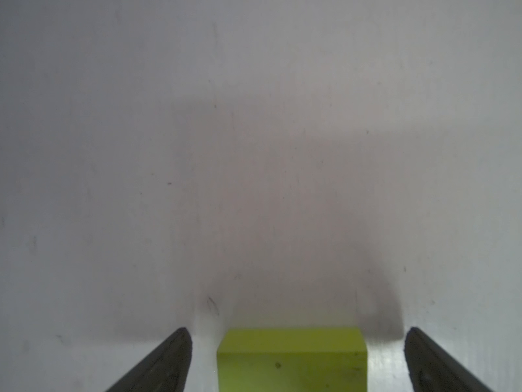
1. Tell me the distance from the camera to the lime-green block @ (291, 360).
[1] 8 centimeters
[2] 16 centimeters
[1] 8 centimeters
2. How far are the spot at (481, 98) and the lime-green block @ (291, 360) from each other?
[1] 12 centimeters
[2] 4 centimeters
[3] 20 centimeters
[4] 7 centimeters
[1] 12 centimeters
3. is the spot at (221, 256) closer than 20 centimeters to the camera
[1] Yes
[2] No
[1] Yes
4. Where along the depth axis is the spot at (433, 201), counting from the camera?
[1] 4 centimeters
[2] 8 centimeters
[2] 8 centimeters
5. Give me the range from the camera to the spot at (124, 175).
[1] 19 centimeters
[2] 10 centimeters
[2] 10 centimeters
